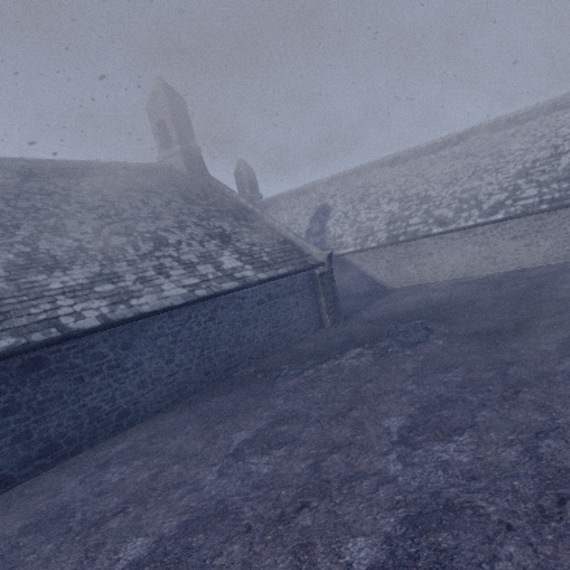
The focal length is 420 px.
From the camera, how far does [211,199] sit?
20.3 meters

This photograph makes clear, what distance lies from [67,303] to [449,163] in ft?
81.1

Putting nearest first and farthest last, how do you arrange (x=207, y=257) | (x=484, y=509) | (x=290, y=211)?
(x=484, y=509) < (x=207, y=257) < (x=290, y=211)

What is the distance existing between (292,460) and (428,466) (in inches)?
96.7

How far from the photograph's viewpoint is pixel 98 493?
7.84m

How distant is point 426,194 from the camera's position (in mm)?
27052

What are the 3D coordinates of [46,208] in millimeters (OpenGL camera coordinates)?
(-7649, 2356, -14762)

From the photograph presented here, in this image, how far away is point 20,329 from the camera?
10.2m

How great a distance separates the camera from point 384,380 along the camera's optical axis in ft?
32.6

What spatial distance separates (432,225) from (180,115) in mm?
14968

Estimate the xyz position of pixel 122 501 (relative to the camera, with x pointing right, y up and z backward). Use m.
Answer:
(-2.83, -3.84, -7.26)

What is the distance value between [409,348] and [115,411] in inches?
332

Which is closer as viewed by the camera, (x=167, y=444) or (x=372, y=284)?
(x=167, y=444)

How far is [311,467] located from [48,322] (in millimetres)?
7587

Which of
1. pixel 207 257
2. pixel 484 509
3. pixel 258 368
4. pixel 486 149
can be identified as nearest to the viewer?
pixel 484 509

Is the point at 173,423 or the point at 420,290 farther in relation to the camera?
the point at 420,290

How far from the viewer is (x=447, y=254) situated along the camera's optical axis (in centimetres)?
2434

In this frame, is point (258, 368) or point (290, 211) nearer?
point (258, 368)

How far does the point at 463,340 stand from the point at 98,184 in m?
14.8

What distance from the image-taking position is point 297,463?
22.7 ft

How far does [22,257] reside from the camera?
12325mm

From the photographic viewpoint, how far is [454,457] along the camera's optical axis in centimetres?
582

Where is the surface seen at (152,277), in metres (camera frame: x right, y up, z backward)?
(-4.06, 0.14, -13.66)
